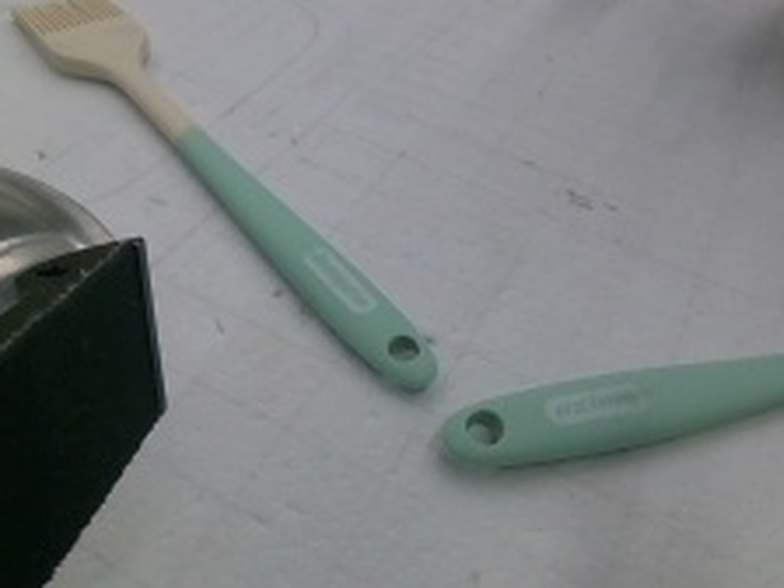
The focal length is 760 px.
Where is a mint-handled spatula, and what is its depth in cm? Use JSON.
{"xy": [621, 411], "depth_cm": 17.0}
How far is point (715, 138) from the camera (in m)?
0.27
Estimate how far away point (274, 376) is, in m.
0.17
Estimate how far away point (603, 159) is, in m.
0.25
